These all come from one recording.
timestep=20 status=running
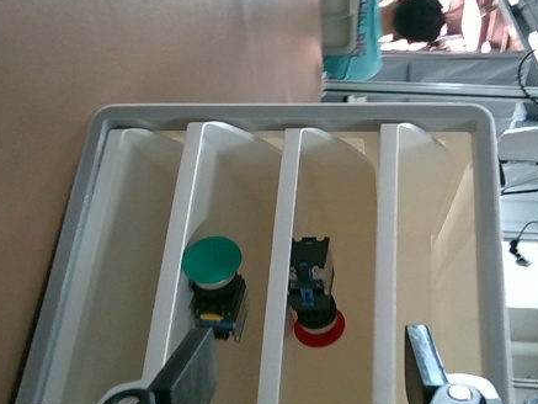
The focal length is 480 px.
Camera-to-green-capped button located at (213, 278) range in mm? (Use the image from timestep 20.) 306 millimetres.
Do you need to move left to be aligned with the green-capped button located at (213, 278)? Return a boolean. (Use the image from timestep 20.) True
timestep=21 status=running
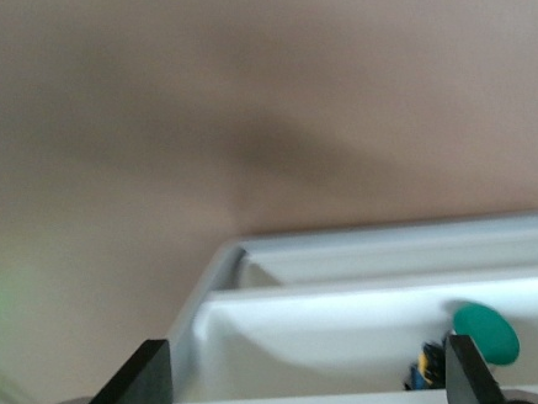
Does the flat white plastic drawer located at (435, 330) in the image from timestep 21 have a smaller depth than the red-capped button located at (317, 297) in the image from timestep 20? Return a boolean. True
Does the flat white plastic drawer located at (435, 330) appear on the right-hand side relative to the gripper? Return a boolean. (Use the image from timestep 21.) True
